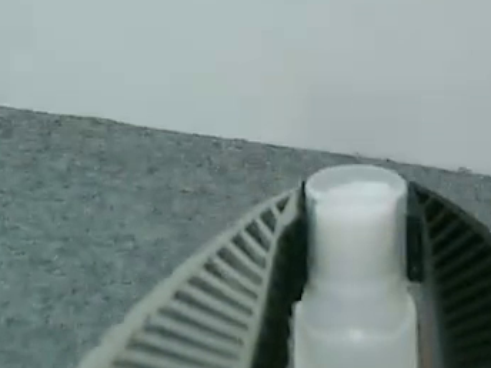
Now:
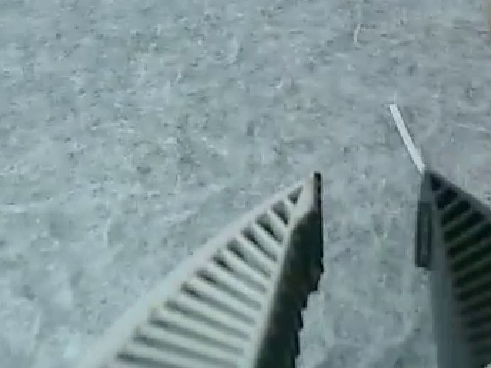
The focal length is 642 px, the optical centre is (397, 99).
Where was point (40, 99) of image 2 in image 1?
[50, 346]
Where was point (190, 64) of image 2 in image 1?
hidden
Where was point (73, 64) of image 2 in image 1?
[81, 319]
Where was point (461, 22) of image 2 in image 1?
hidden
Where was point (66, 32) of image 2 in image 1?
[80, 290]
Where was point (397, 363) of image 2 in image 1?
out of view
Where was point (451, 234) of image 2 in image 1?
on the gripper
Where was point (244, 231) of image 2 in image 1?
on the gripper
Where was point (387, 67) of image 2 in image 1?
hidden
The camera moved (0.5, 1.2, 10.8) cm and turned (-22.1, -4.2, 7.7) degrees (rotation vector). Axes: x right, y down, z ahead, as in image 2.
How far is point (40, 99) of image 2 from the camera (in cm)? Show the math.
Same point in image 1: (50, 346)
Lens distortion: small
Corrected for the turn = (50, 346) rotated by (22.1, 4.2, -7.7) degrees = (149, 120)
Disparity in x = 149 - 40 = 109 px
Pixels from centre = 149 - 397 = -248 px
Depth = (focal length * move right - pixels from centre * move ahead) / disparity = (642 * 0.5 - (-248) * 10.8) / 109 = (321 - (-2678.4)) / 109 = 2999.4 / 109 = 27.5 cm
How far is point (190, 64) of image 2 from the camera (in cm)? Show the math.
Same point in image 1: hidden, so can't triangulate
Depth by eye ~ 30.4 cm
